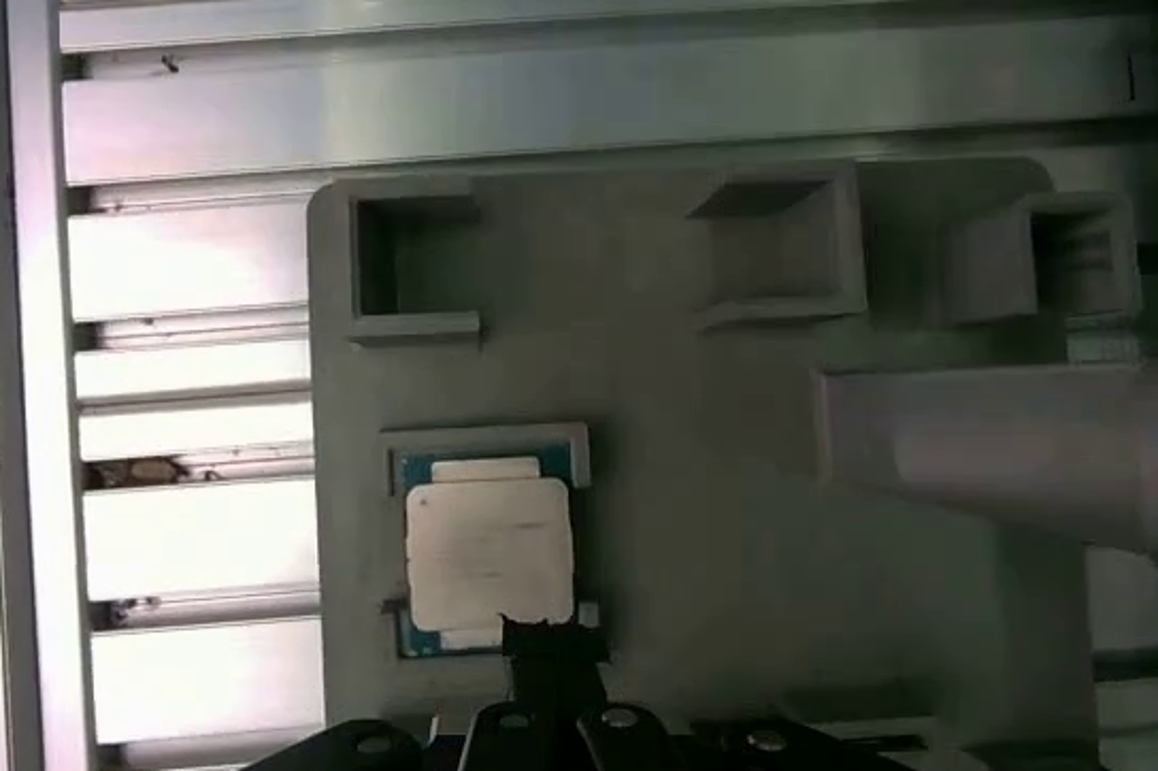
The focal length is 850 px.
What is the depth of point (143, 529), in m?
0.239
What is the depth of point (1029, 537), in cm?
24.0
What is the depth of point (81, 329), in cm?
24.4
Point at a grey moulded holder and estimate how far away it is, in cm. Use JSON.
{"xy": [784, 224], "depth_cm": 23.6}
